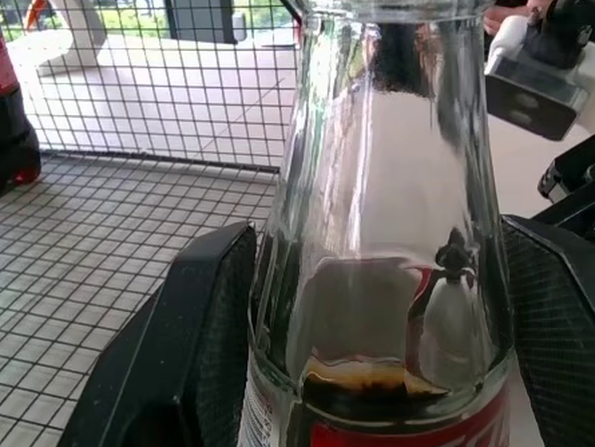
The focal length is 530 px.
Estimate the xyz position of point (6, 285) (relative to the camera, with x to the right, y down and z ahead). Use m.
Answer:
(-0.152, 0.032, 0.283)

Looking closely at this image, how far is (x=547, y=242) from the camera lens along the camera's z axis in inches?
3.13

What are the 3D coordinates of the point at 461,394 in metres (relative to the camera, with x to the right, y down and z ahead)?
(0.025, 0.025, 0.078)

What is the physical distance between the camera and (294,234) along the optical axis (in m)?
0.083

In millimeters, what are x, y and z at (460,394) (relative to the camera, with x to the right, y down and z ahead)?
(24, 25, 78)

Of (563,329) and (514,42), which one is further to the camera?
(514,42)

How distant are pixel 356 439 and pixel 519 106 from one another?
14.7 centimetres

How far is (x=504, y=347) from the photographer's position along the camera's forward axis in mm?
81

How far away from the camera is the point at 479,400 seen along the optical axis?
0.079 m

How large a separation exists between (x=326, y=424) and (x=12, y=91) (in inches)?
13.29

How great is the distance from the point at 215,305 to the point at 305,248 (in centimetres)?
1.7

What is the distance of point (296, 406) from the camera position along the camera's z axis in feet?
0.266

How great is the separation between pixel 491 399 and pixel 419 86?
50 millimetres

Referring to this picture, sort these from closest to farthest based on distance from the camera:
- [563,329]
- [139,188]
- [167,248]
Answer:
[563,329] < [167,248] < [139,188]

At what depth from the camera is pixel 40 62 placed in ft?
1.895

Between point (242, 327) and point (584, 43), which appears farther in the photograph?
point (584, 43)

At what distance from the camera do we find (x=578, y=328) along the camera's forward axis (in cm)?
6.6

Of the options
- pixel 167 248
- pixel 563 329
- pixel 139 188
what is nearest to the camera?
pixel 563 329

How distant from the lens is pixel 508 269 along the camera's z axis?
89 millimetres

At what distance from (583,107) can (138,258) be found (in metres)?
0.230

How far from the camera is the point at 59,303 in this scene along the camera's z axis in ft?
0.881

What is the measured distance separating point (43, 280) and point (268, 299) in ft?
0.781

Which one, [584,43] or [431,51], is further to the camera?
[584,43]
